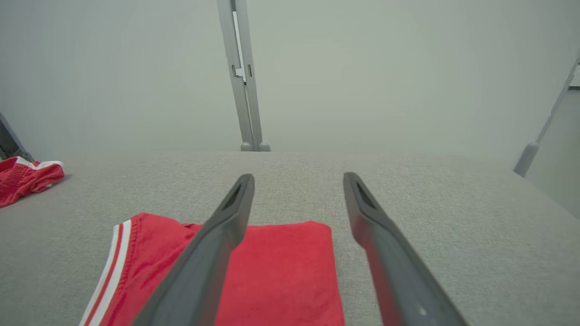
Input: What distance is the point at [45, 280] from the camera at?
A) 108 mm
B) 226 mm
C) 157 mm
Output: B) 226 mm
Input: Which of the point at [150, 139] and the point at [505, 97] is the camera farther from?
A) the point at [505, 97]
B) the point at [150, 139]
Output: B) the point at [150, 139]
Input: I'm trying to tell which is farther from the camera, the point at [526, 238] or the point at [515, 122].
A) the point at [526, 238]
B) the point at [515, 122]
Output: B) the point at [515, 122]
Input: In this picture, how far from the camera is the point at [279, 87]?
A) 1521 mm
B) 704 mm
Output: B) 704 mm
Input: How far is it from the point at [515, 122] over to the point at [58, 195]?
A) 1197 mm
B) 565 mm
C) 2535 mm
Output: A) 1197 mm
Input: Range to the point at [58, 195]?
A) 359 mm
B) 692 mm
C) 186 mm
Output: A) 359 mm
